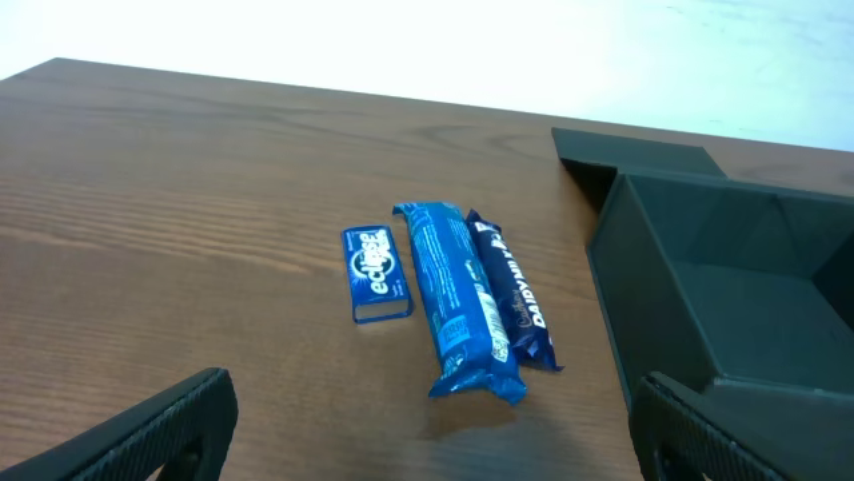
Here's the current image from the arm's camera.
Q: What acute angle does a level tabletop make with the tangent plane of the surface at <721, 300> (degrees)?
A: 0°
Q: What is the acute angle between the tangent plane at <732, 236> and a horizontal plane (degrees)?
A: 89°
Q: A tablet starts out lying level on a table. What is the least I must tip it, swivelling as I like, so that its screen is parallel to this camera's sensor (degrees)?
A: 50°
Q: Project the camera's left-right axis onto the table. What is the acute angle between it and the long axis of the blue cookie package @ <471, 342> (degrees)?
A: 78°
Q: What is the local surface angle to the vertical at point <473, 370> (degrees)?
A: 10°
